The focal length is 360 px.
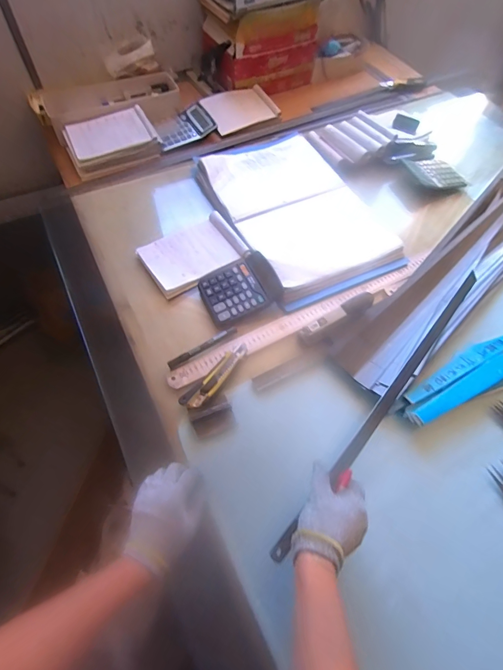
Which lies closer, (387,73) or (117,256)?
(117,256)

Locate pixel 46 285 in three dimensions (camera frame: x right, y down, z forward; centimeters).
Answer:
(-88.3, -21.1, 155.2)

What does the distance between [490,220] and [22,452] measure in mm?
1775

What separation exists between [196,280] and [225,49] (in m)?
0.764

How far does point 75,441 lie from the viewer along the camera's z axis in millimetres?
1512

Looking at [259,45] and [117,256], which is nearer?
[117,256]

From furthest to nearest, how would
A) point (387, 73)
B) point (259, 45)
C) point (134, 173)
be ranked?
1. point (387, 73)
2. point (259, 45)
3. point (134, 173)

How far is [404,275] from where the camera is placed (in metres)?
0.777

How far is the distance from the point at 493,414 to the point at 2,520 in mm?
1689

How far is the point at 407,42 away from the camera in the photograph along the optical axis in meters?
1.591

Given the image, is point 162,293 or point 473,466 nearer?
point 473,466

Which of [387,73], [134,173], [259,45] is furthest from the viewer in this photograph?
[387,73]

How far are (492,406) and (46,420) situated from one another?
1560 mm

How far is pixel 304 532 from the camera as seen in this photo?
414mm

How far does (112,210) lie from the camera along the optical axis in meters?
0.860

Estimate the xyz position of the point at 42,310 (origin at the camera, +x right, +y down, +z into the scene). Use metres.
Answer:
(-0.899, -0.106, 1.554)

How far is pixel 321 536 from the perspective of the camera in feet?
1.330

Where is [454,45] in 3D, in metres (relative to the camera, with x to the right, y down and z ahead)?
(0.938, -1.337, 1.664)

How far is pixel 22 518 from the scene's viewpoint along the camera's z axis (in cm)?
142.8

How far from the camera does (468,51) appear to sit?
5.586ft

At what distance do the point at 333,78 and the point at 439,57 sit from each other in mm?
842

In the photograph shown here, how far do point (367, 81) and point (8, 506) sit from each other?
207.2 cm

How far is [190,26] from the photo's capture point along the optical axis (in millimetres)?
1155
